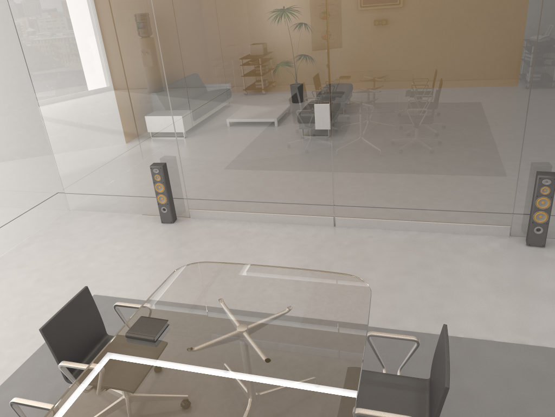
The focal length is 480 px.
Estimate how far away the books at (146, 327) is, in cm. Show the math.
Edges: (125, 336), (167, 320)
Physical span ≈ 25.1 cm
Span in pixels = √((167 − 125)² + (336 − 320)²) = 45 px
Depth = focal length × physical span ÷ span in pixels = 480 × 25.1 ÷ 45 = 267.7 cm
